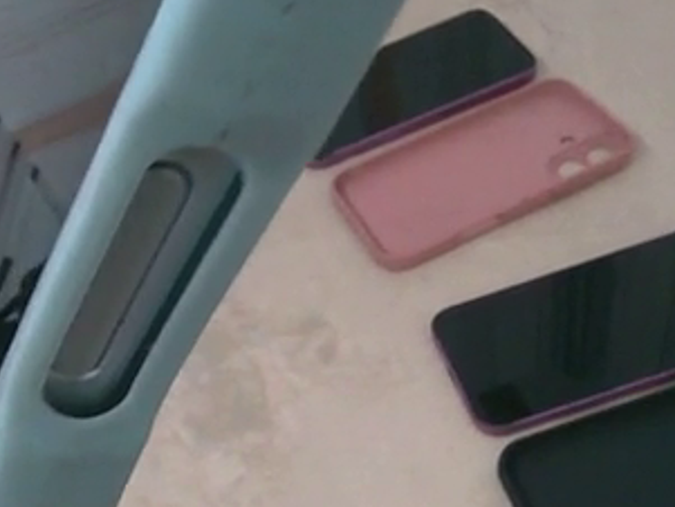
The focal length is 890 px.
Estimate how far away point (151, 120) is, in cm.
6.1
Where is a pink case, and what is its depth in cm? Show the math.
Location: (532, 146)
Opposite edges: (355, 228), (606, 113)
Size in the image = √((606 − 355)² + (228 − 113)²) = 276 px
True size ≈ 15.2 cm
Distance from the camera = focal length × true size ÷ size in the image = 890 × 15.2 ÷ 276 = 49.0 cm
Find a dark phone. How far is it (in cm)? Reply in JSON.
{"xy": [622, 321], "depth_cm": 39.9}
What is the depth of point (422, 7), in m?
0.564
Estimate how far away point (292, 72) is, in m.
0.060
